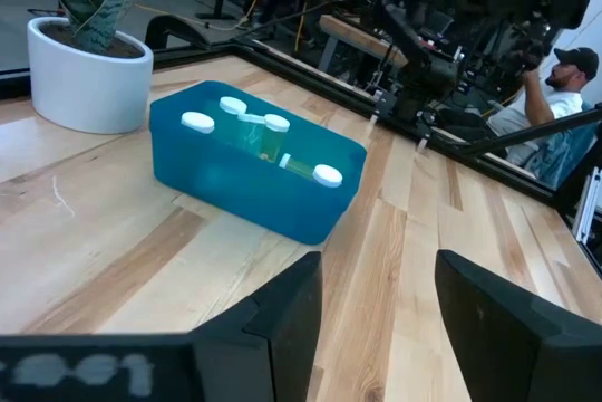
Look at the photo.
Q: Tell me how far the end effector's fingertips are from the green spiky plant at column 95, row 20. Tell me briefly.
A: 0.354 metres away.
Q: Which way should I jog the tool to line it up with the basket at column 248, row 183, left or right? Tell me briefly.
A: Looks like left.
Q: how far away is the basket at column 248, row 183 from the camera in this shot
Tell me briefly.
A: About 0.311 metres from the camera.
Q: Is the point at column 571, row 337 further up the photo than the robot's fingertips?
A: No.
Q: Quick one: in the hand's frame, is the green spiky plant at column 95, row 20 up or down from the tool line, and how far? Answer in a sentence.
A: The gripper should go 0.099 metres up.
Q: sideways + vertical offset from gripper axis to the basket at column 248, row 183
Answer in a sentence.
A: You'd move 0.100 metres left and 0.034 metres down.
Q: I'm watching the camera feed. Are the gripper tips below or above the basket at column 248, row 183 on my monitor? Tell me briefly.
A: The gripper tips appear below the basket at column 248, row 183 in the shot.
